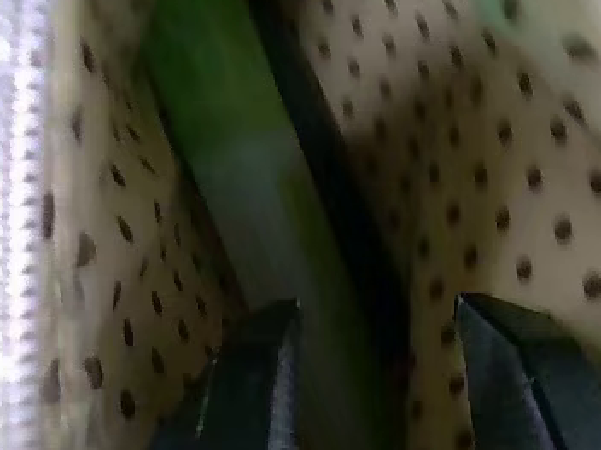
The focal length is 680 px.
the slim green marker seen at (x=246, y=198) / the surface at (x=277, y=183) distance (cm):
0.7
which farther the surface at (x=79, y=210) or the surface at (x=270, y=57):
surface at (x=270, y=57)
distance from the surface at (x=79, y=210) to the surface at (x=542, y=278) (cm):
6.3
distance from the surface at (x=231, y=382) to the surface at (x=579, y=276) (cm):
4.8
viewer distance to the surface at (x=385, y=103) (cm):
14.0
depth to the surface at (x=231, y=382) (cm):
7.1
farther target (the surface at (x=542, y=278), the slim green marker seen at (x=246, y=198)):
slim green marker seen at (x=246, y=198)
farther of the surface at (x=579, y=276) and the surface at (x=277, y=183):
surface at (x=277, y=183)
